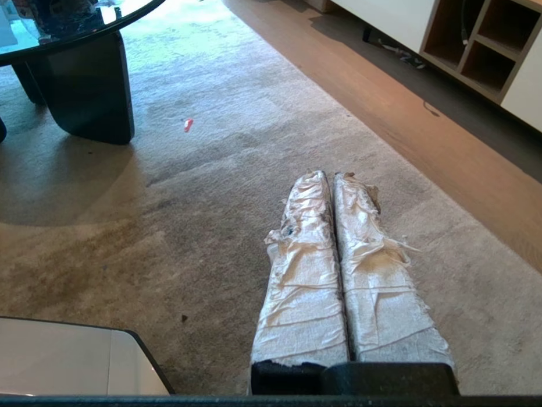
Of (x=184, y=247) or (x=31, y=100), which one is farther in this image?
(x=31, y=100)

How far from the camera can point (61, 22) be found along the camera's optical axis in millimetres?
717

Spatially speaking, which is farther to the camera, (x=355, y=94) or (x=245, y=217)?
(x=355, y=94)

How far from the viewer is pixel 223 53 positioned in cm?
151.9

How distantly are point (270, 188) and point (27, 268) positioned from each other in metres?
0.585

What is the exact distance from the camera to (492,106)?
4.402 ft

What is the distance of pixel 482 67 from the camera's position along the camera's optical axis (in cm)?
122.7

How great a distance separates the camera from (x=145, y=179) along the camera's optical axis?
1038 millimetres

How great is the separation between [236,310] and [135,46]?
3.998ft

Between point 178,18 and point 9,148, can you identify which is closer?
point 9,148

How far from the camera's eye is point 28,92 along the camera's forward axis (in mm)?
1253

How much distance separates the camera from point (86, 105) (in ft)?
3.447

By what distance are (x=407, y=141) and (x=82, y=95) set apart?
957 millimetres

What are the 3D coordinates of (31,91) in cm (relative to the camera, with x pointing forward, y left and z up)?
(124.5, 75.4, 35.5)

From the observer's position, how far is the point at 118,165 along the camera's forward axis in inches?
42.33

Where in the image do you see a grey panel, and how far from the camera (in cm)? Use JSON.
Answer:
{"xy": [29, 360], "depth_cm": 48.4}

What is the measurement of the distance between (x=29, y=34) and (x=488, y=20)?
119.9 cm

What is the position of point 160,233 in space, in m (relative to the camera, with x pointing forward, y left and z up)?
(0.919, 0.260, -0.072)
